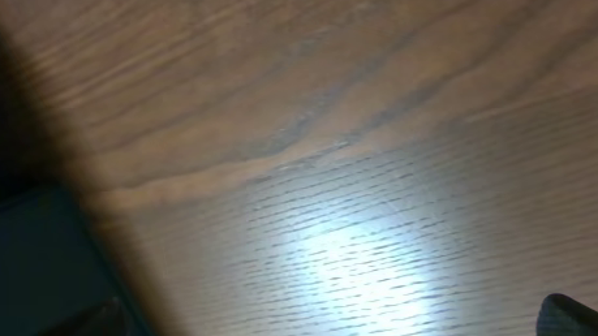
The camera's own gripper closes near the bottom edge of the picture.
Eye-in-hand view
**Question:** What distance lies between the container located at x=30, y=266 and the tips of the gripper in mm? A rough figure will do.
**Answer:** approximately 227 millimetres

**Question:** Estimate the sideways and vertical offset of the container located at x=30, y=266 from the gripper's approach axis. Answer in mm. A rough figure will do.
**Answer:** 172 millimetres to the left, 78 millimetres down

